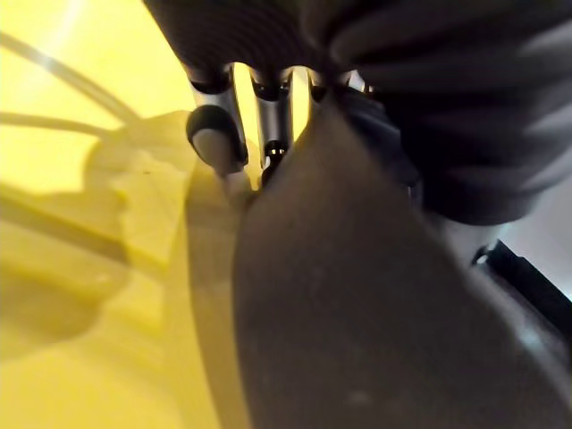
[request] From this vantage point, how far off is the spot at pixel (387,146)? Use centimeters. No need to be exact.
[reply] 6 cm
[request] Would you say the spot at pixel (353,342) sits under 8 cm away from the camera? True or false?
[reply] True
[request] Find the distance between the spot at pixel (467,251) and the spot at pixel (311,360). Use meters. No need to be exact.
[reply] 0.05 m
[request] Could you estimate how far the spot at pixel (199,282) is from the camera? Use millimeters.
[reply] 134 mm
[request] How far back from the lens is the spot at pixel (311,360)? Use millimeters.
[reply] 75 mm
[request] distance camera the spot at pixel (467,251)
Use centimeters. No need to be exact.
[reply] 7 cm
